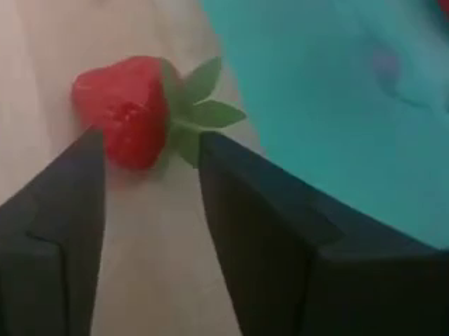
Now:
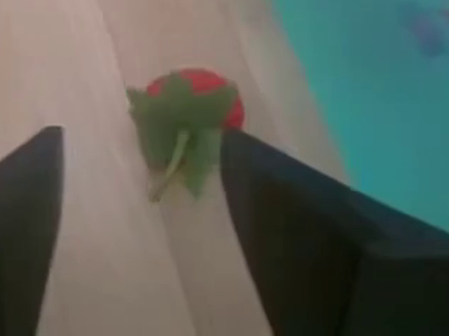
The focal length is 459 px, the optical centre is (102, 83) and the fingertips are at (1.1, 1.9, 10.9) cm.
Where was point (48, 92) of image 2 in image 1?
out of view
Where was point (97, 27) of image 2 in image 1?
[17, 43]
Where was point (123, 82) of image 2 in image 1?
[40, 101]
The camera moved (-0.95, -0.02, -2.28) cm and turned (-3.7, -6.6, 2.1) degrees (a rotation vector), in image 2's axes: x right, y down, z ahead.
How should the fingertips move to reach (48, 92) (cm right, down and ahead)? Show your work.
In image 1: out of view, so can't triangulate
Estimated depth: about 16.4 cm
Right of the camera = (x - centre x) * depth / focal length = (48 - 102) * 16.4 / 459 = -1.9 cm
Down from the camera = (y - centre y) * depth / focal length = (92 - 83) * 16.4 / 459 = 0.3 cm
Offset = (right, down, depth) - fingertips = (-1.9, 0.3, 16.4) - (1.1, 1.9, 10.9) = (-3.0, -1.6, 5.5) cm
Between the fingers? no
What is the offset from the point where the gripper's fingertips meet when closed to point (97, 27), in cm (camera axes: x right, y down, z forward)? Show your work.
In image 1: (17, 43)
Lens distortion: small
Without the rotation = (17, 43) rotated by (3.7, 6.6, -2.1) degrees = (68, 16)
Parallax in x = 68 - 97 = -29 px
Pixels from centre = 68 - 102 = -34 px
Depth = (focal length * move right - pixels from centre * move ahead) / parallax = (459 * (-0.95) - (-34) * (-2.28)) / (-29) = (-436.05 - 77.52) / (-29) = -513.57 / (-29) = 17.7 cm
Right of the camera = (x - centre x) * depth / focal length = (97 - 102) * 17.7 / 459 = -0.2 cm
Down from the camera = (y - centre y) * depth / focal length = (27 - 83) * 17.7 / 459 = -2.2 cm
Offset = (right, down, depth) - fingertips = (-0.2, -2.2, 17.7) - (1.1, 1.9, 10.9) = (-1.3, -4.1, 6.8) cm
Between the fingers? no
